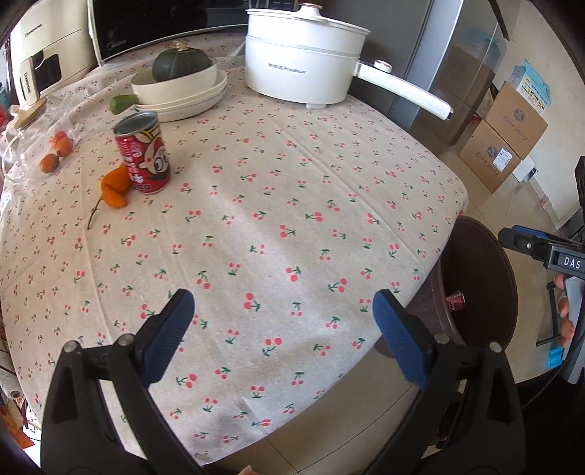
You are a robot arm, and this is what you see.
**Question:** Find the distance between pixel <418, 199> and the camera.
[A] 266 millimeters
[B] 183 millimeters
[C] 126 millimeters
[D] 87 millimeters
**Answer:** [A] 266 millimeters

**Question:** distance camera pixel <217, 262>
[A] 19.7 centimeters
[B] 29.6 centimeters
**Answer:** [A] 19.7 centimeters

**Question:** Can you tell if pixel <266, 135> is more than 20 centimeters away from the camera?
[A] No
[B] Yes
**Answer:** [B] Yes

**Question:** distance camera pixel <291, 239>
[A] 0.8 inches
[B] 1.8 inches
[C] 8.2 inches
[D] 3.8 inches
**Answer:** [C] 8.2 inches

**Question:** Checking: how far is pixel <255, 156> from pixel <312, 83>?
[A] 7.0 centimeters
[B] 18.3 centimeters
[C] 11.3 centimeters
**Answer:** [B] 18.3 centimeters

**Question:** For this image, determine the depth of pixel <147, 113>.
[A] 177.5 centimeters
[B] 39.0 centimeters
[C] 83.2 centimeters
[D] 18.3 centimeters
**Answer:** [D] 18.3 centimeters

